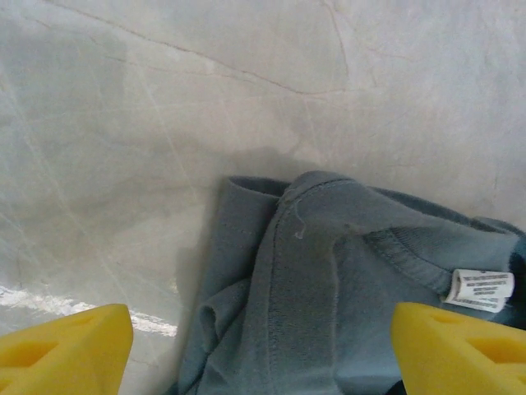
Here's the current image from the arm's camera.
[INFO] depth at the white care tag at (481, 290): 0.13 m
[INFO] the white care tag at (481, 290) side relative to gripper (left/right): right
